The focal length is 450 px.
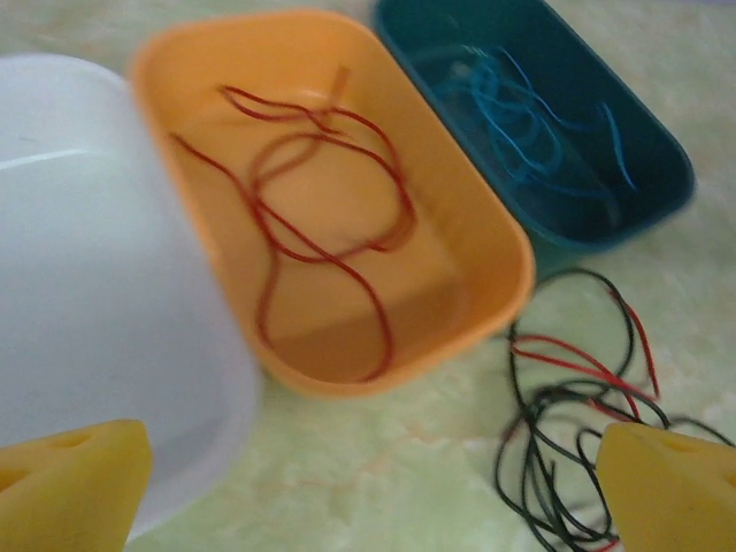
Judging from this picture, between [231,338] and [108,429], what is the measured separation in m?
0.12

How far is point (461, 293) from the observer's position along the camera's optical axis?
296mm

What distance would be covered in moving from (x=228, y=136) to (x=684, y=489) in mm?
313

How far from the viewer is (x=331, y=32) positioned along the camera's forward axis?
30.9cm

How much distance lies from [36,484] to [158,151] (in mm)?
195

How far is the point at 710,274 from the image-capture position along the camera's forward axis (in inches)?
14.19

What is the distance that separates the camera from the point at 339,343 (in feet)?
0.88

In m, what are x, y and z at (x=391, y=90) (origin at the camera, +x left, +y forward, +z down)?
(-0.016, 0.304, -0.125)

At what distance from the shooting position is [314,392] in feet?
0.62

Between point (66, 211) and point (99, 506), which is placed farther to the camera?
point (66, 211)

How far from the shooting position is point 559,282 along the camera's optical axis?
32.6 cm

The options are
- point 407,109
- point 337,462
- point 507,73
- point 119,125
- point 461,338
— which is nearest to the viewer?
point 461,338

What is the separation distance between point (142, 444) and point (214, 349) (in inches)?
6.55

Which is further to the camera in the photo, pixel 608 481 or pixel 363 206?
pixel 363 206

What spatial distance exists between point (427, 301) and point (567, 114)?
21.4cm

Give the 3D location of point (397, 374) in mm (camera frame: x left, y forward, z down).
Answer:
(-13, 200, 44)

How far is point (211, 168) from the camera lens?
0.30m

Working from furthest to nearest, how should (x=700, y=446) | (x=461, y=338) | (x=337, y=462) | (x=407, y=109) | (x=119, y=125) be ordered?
(x=407, y=109), (x=119, y=125), (x=337, y=462), (x=461, y=338), (x=700, y=446)

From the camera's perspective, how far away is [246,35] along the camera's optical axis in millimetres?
289

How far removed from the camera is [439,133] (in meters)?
0.28

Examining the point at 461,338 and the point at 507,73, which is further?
the point at 507,73

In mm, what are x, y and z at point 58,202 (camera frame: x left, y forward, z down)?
(187, 270, -44)

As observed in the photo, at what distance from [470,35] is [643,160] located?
18.1 cm
